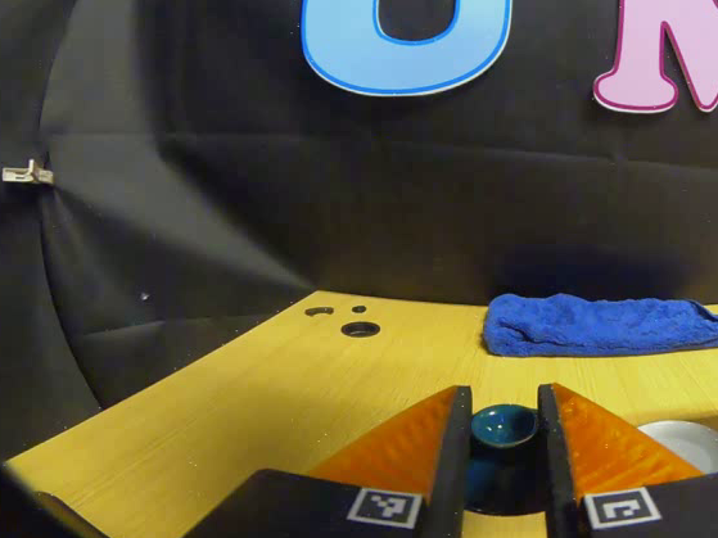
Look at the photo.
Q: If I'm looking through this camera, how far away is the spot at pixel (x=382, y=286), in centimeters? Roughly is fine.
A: 69 cm.
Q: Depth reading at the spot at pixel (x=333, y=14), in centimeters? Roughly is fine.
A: 46 cm.
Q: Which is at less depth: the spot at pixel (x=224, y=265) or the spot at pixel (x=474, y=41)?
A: The spot at pixel (x=474, y=41).
